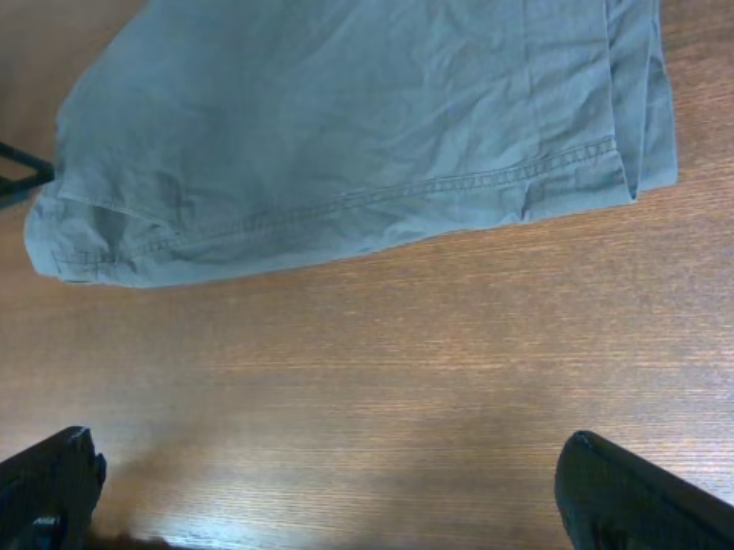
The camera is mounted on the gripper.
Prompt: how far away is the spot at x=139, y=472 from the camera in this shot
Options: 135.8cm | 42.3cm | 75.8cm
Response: 42.3cm

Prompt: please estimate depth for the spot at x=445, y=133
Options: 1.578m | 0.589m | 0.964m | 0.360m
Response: 0.360m

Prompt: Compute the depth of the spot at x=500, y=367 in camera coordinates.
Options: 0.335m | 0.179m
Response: 0.335m

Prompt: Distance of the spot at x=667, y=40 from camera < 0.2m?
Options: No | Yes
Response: No

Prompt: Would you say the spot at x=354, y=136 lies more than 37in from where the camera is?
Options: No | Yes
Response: No

